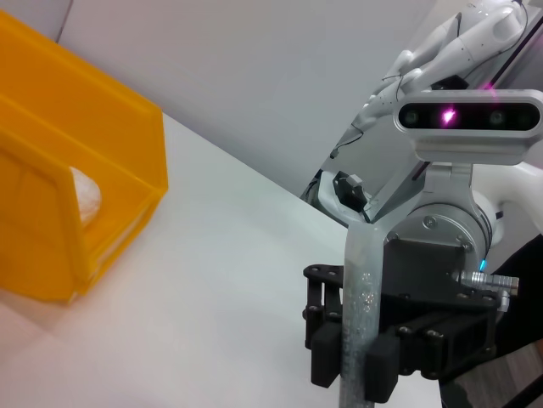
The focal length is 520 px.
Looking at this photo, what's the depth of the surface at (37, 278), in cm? 33.5
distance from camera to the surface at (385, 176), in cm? 249.7
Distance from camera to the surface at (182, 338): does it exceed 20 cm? Yes
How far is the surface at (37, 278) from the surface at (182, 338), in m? 0.119
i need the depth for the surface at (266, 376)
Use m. 0.415
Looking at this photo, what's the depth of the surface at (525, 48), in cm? 177.5
